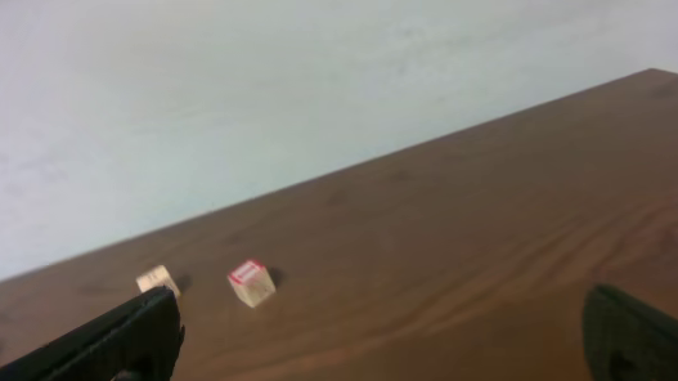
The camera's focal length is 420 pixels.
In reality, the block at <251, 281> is 3.3 cm wide.
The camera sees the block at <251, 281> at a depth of 40.2 cm.
